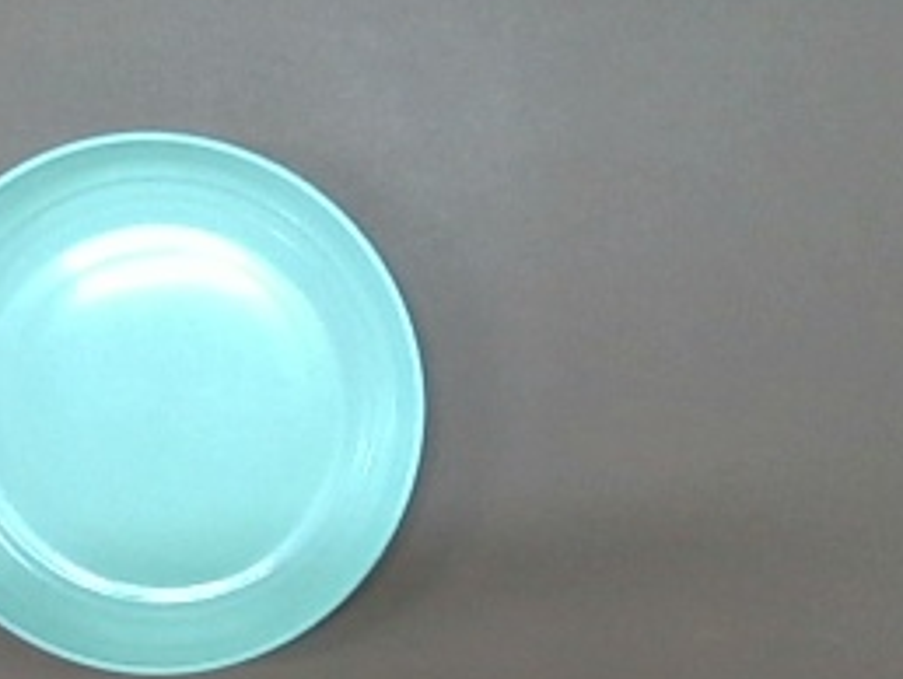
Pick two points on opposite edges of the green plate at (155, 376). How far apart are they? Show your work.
Real size ≈ 19.7 cm
Edges: (154, 134), (154, 673)
Size in the image = 673 - 134 = 539 px
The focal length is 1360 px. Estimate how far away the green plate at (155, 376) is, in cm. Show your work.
Distance = focal length × real size / size in the image = 1360 × 19.7 / 539 = 49.7 cm
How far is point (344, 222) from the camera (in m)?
0.48
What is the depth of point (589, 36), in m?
0.49
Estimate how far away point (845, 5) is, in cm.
48.4
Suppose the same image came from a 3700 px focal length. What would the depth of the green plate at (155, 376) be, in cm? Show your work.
Distance = focal length × real size / size in the image = 3700 × 19.7 / 539 = 135.2 cm
